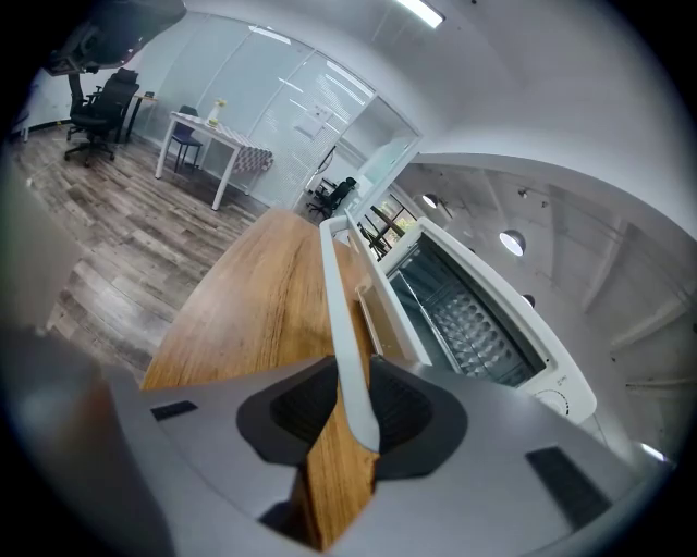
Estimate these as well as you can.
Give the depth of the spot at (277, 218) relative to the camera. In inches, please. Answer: 19.9 in
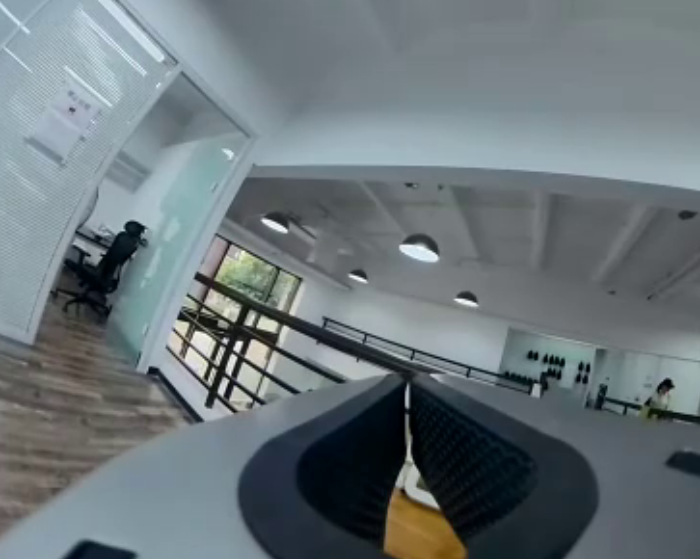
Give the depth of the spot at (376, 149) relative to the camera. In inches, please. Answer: 79.9 in
